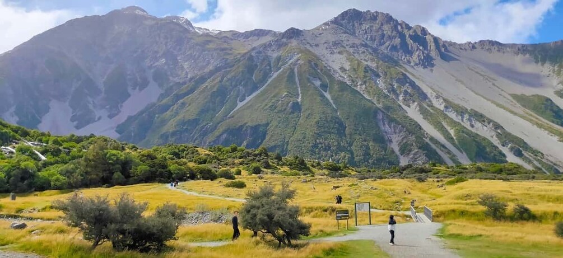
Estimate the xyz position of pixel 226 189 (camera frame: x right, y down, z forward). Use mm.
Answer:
(-8740, 9632, 62062)

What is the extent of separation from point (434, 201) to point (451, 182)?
61.5ft

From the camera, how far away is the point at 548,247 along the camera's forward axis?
22000 mm

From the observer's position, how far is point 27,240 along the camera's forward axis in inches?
685

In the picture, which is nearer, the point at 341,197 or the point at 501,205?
the point at 501,205

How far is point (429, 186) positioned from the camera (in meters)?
64.1

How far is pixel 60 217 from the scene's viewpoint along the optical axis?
3219 centimetres

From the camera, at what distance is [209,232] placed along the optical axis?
83.7 feet

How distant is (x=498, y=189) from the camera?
49.2 m

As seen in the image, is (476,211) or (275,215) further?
(476,211)

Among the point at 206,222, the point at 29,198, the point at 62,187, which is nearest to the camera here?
the point at 206,222

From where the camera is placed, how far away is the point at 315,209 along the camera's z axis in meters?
40.7

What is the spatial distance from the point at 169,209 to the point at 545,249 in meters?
20.8

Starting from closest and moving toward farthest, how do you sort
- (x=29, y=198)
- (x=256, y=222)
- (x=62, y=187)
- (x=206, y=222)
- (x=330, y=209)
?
(x=256, y=222)
(x=206, y=222)
(x=330, y=209)
(x=29, y=198)
(x=62, y=187)

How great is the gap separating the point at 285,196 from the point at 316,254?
14.8ft

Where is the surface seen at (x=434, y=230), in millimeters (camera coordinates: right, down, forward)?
(11659, 7730, 29719)

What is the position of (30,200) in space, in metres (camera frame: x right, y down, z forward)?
(-30.62, 8.75, 47.56)

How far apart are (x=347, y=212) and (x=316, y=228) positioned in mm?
2639

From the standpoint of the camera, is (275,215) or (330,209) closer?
(275,215)

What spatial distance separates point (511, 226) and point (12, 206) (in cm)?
4830

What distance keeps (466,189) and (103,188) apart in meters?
58.1

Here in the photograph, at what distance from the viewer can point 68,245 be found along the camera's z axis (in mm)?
15867

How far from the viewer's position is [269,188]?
23.0 metres
